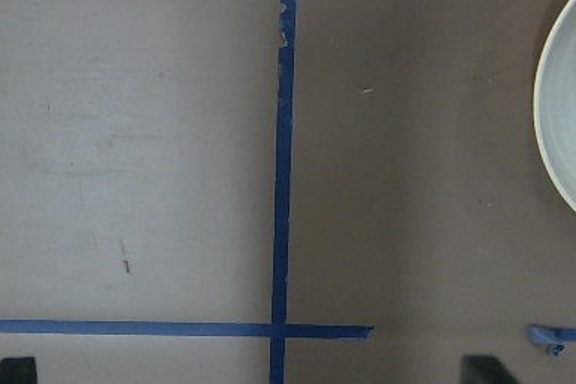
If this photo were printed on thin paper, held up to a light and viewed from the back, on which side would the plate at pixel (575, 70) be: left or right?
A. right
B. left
B
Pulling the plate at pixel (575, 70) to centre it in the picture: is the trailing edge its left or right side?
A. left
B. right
B
